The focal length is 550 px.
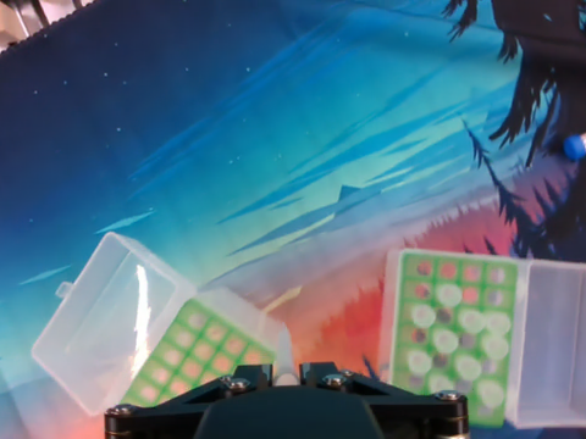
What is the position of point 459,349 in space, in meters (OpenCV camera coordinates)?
(0.124, 0.097, 0.409)

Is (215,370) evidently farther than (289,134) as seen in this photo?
No

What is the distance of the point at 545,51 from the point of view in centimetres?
53.6

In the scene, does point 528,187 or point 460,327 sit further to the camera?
point 528,187

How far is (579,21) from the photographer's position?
0.549 m

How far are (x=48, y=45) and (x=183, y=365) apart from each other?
37.5 cm

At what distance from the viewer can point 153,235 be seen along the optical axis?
57.1 cm

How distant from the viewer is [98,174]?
576mm

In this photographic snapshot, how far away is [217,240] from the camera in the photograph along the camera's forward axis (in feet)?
1.859

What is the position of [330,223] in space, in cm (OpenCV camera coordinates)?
(3.8, 0.4, 56.0)

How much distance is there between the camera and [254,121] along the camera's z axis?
0.567 meters

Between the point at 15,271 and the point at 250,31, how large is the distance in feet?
1.149

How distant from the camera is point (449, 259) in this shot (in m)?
0.420

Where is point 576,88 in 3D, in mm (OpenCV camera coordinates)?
(279, -129, 546)

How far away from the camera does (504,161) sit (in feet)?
1.803

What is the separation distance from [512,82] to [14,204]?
1.720ft

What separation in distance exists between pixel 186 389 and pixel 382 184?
10.78 inches

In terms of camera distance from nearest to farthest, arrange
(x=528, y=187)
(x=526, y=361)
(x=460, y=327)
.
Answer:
(x=460, y=327), (x=526, y=361), (x=528, y=187)

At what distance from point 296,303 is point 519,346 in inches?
8.71

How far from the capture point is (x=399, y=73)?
55.8cm

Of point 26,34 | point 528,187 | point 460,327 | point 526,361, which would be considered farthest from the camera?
point 26,34

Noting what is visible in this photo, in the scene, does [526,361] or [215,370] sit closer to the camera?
[215,370]

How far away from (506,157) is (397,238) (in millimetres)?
133
